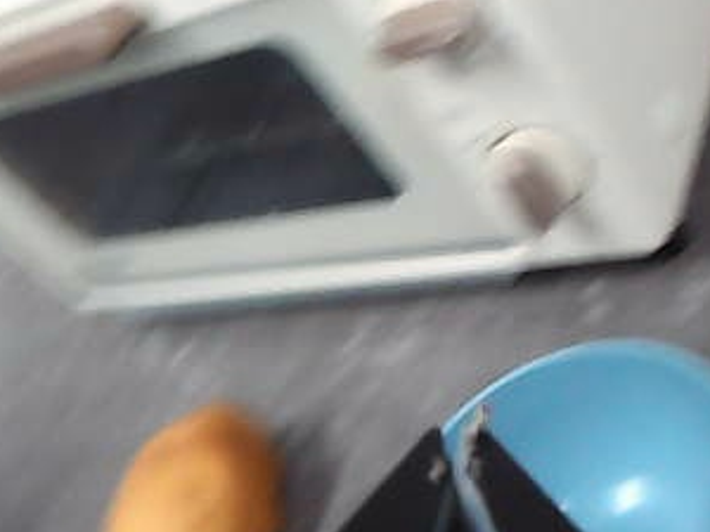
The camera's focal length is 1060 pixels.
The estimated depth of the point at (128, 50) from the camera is seventeen inches.
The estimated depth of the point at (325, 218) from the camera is nineteen inches.
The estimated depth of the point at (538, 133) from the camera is fourteen inches.
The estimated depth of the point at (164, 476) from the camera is seventeen inches.
